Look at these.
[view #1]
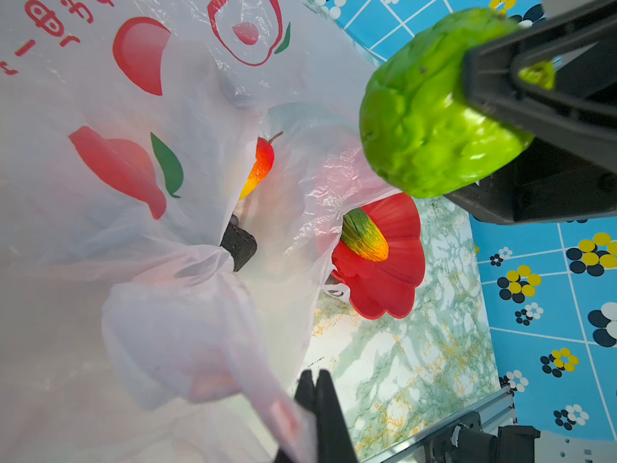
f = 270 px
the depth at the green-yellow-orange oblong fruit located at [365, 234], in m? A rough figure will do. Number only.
0.40
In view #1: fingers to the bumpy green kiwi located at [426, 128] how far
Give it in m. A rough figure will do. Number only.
0.09
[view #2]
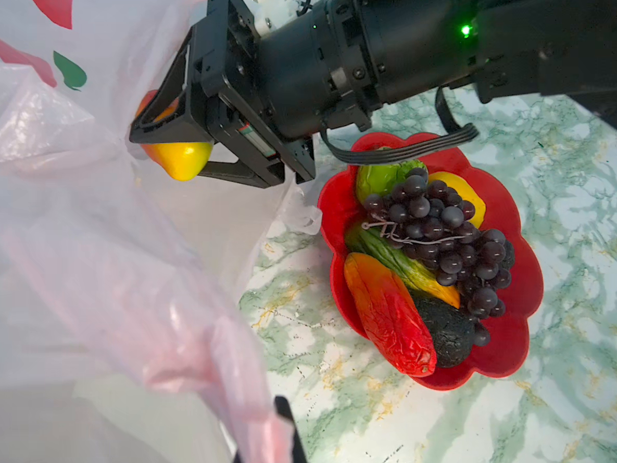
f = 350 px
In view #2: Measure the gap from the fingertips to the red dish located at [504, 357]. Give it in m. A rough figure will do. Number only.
0.34
